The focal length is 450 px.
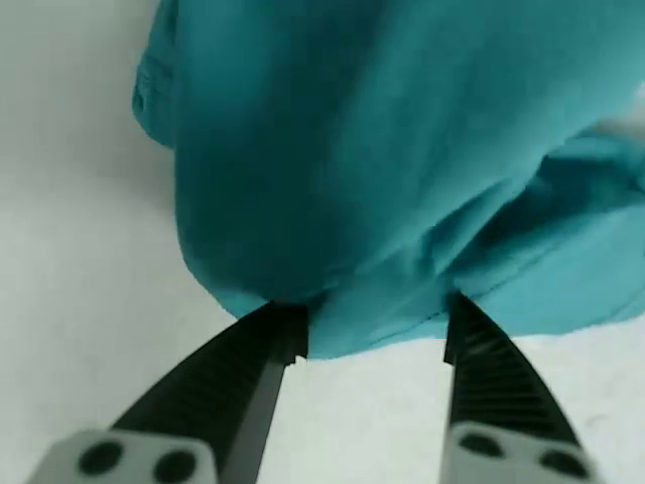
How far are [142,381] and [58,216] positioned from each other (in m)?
0.07

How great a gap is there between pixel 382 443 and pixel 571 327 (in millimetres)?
87

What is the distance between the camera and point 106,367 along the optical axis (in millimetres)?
172

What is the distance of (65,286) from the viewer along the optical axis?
0.523 feet

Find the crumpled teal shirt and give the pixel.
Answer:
(333, 151)

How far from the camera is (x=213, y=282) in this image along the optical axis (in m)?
0.14

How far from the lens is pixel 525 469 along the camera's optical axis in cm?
7.0

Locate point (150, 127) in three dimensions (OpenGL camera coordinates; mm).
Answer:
(-52, 33, -132)

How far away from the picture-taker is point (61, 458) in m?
0.07

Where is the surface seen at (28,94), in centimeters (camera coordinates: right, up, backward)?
(-9.2, 4.5, -13.7)

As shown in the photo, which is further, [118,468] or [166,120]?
[166,120]

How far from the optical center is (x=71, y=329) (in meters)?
0.17

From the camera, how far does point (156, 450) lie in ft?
0.24

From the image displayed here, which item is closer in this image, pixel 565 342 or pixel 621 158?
pixel 621 158

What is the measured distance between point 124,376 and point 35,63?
0.11 m

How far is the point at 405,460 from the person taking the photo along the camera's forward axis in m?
0.19

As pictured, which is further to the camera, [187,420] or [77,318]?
[77,318]

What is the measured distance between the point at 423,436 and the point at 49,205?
164 millimetres
